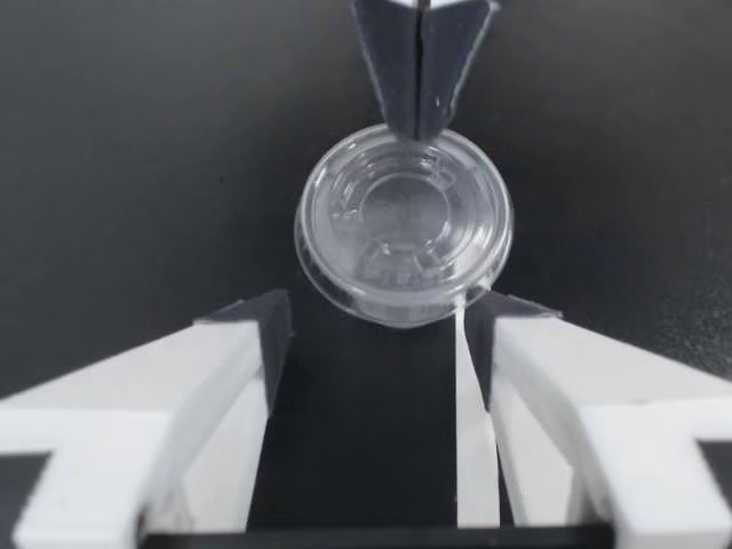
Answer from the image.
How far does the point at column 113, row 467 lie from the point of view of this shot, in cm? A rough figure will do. Approximately 6cm.
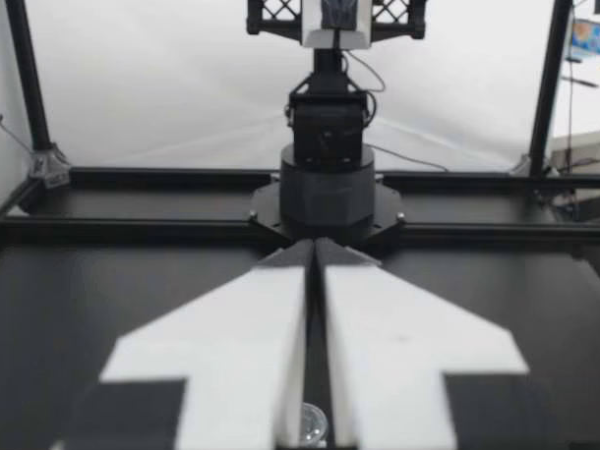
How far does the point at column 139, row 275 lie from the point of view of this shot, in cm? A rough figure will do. Approximately 72cm.
